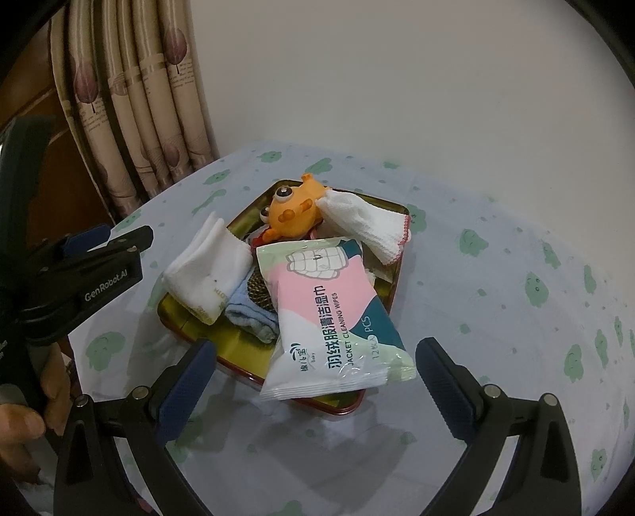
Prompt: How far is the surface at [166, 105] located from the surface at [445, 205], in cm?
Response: 77.8 cm

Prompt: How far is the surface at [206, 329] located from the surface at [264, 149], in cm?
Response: 45.7 cm

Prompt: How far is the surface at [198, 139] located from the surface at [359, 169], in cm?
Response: 55.7 cm

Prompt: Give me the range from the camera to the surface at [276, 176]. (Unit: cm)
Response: 41.6 cm

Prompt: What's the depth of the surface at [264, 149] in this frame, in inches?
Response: 20.4 in

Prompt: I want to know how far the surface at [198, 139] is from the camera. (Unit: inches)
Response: 25.1 in

